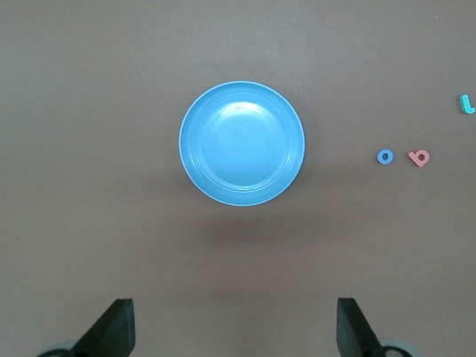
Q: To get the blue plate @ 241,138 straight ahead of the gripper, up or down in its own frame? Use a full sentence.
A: In the gripper frame, pointing straight at the blue plate @ 241,138 requires the gripper to move up.
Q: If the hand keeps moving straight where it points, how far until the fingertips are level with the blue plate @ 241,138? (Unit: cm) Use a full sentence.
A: Along the gripper's pointing direction, the blue plate @ 241,138 lies ahead of the fingertips by 40.2 cm.
